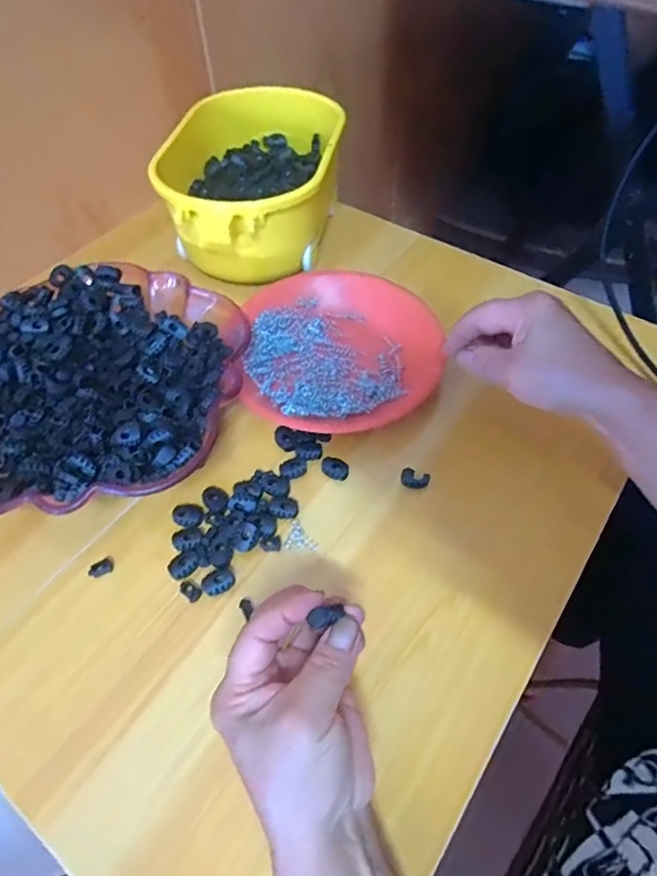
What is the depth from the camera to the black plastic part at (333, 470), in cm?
42.0
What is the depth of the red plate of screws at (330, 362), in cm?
47.8
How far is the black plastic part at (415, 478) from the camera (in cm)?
41.2
